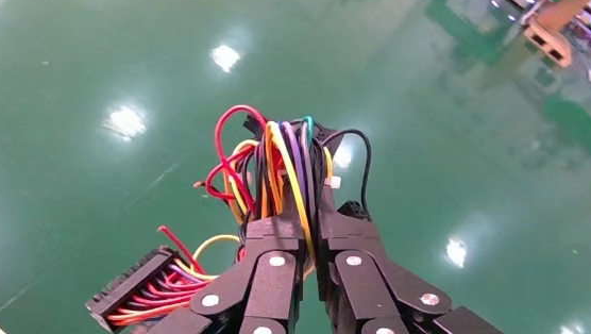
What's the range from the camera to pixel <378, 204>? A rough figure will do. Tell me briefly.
About 1.9 m from the camera.

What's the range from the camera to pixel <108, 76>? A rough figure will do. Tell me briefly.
About 1.6 m from the camera.

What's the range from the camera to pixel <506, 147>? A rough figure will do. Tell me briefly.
About 2.6 m from the camera.

